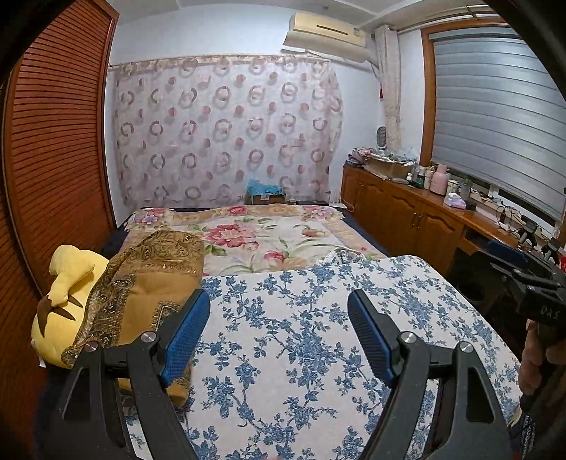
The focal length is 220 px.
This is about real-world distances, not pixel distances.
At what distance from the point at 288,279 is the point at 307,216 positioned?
1.053 metres

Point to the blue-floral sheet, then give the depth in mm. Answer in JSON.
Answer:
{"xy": [302, 336], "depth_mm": 290}

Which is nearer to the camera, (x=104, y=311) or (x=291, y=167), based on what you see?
(x=104, y=311)

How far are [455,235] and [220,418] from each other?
143.9cm

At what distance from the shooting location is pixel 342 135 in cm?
213.0

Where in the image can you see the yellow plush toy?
(66, 304)

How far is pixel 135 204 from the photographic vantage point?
1858mm

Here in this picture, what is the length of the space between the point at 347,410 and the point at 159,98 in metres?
2.287

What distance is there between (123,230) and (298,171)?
1647 mm

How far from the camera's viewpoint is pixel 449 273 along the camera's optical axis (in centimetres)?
111.5

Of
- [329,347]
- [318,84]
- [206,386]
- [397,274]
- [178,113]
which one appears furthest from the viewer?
[318,84]

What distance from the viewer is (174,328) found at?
2.96 inches

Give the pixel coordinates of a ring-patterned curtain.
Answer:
[227, 140]

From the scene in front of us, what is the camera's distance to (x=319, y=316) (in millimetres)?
325

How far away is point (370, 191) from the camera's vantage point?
1895 millimetres

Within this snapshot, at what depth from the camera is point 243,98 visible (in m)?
1.755

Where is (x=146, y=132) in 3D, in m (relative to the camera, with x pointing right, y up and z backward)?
(-1.252, 0.913, -1.618)

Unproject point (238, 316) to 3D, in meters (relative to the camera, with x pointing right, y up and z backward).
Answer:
(-0.068, -0.131, -0.313)

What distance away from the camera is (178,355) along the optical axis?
0.221 ft

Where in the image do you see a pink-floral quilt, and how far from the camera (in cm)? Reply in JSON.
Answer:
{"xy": [269, 240], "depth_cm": 111.2}

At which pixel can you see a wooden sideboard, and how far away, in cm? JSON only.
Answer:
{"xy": [409, 219], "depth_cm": 144.7}

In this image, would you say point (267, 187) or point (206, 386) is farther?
point (267, 187)
